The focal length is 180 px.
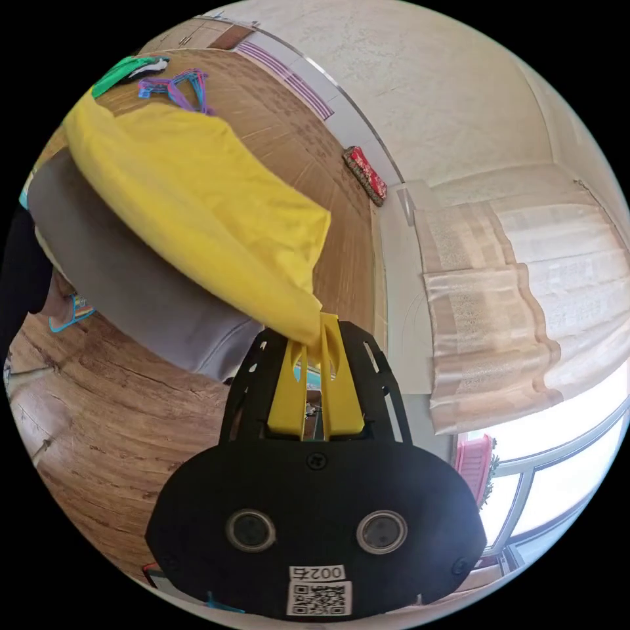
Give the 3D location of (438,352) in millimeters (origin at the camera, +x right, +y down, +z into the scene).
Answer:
(571, 154, 740)

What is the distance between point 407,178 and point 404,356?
1.76 metres

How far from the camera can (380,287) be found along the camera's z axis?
0.97m

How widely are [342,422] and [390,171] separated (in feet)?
6.81

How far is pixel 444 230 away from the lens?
97.8 cm

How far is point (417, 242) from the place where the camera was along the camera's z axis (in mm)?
1052

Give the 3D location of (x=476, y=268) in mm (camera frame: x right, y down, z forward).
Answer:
(863, -269, 740)

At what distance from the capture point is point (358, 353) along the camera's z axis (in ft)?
0.29

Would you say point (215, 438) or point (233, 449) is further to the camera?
point (215, 438)

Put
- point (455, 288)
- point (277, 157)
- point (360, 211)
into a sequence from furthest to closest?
1. point (360, 211)
2. point (455, 288)
3. point (277, 157)

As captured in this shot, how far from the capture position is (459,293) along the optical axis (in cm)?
77.5

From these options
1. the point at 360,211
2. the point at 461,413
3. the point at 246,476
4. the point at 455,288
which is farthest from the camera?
the point at 360,211

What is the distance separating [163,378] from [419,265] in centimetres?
140.6

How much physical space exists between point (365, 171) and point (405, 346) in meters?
1.36

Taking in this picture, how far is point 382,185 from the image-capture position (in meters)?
1.40

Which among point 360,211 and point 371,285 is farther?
point 360,211

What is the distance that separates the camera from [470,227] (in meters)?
0.88

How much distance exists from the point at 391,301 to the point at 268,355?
1.01m

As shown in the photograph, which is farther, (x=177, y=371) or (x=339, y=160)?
(x=339, y=160)

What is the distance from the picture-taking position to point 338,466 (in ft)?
0.14

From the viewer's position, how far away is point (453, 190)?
1.13 meters

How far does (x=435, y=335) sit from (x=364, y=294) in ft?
1.34

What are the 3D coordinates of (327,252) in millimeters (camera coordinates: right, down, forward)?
(40, -231, 615)
